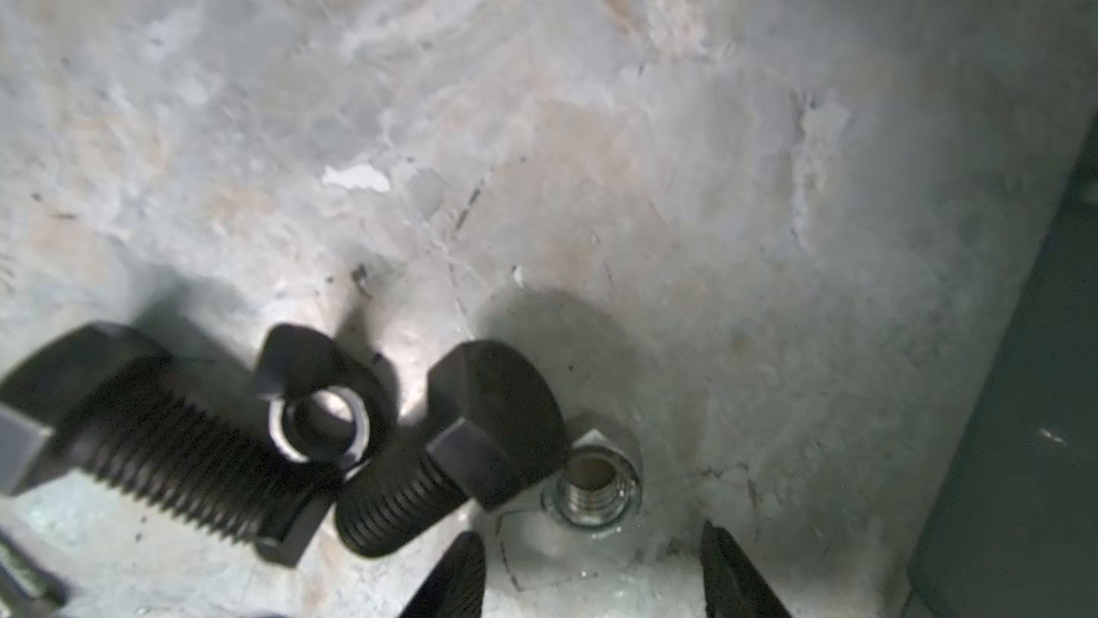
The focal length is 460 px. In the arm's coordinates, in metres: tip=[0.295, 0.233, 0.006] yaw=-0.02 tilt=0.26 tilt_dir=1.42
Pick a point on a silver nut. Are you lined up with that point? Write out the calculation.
Silver nut: at (591, 496)
Where the gripper would land: (578, 547)
Gap right in the image ≈ 0.003 m
Gap up in the image ≈ 0.012 m
Image right, in the arm's axes = (cos(yaw), sin(yaw)) = (cos(-0.02), sin(-0.02)) = (1.000, -0.020)
Image up, in the arm's axes = (-sin(yaw), cos(yaw)) = (0.020, 1.000)
Move = gap right × image right + gap up × image up = 0.003 × (1.000, -0.020) + 0.012 × (0.020, 1.000) = (0.003, 0.012) m
Target = tip + move = (0.295, 0.233) + (0.003, 0.012) = (0.298, 0.245) m
Distance to move = √(0.003² + 0.012²) = 0.012 m
Lined up (within 0.02 m)? 0.012 < 0.02, so yes
